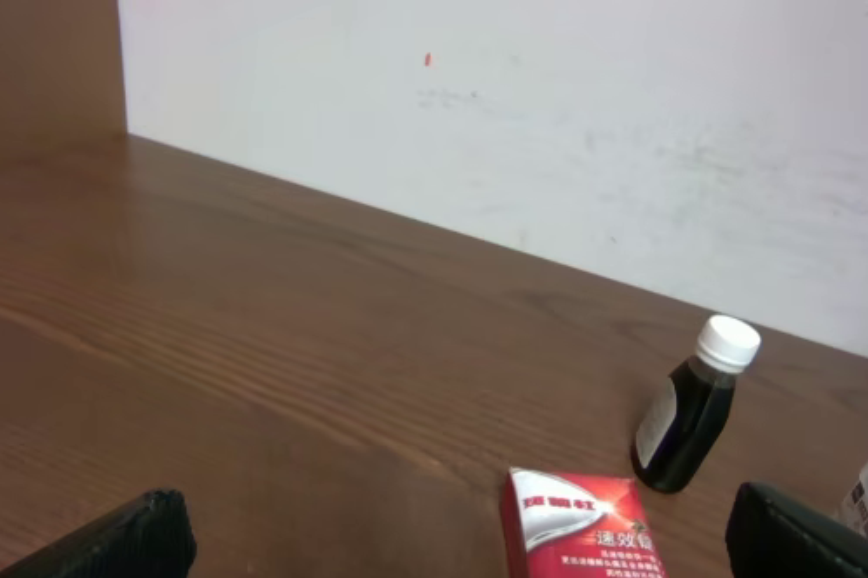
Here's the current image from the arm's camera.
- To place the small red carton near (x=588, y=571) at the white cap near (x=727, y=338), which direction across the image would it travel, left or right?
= right
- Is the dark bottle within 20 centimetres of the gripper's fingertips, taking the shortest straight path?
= nope
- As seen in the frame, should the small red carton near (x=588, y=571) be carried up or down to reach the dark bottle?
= up
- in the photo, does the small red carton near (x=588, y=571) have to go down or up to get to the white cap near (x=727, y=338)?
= up
